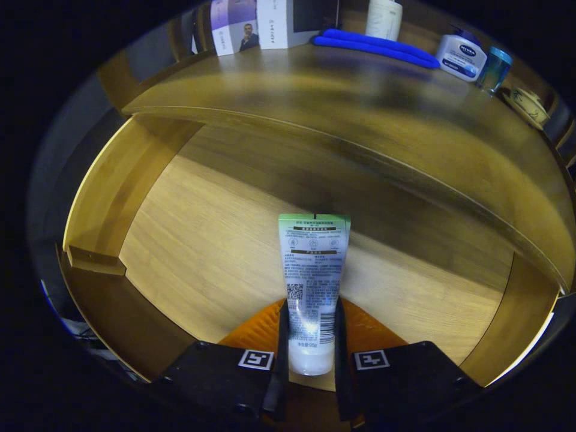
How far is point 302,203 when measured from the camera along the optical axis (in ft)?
0.608

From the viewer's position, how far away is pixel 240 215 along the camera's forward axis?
19.1 cm

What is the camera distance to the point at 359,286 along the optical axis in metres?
0.150

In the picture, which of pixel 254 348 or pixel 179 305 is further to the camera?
pixel 179 305

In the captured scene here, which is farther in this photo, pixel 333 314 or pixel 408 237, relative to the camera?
pixel 408 237

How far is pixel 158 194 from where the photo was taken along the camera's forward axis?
0.218 meters

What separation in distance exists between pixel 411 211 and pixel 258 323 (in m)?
0.173

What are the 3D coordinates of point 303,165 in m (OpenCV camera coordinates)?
(0.015, -0.060, 0.200)

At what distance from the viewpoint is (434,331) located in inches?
4.60

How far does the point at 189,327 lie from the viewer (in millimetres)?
159

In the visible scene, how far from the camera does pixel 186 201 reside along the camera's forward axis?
20.6cm

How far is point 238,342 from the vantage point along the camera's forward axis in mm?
77

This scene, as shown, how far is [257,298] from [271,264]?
3.8 cm

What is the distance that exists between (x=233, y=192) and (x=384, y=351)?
0.197m

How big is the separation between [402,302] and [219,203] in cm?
21.0

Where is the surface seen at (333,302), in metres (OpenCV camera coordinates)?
(0.027, 0.064, 0.112)

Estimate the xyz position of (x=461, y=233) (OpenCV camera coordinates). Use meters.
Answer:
(0.179, 0.019, 0.145)

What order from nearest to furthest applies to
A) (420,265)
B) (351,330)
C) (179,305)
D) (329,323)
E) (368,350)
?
(368,350) → (351,330) → (329,323) → (420,265) → (179,305)

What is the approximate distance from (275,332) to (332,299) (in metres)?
0.044

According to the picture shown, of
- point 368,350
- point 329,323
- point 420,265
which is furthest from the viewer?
point 420,265

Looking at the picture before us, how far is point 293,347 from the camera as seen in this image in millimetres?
110

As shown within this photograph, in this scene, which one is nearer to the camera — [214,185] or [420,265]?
[420,265]

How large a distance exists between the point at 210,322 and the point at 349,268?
0.150m
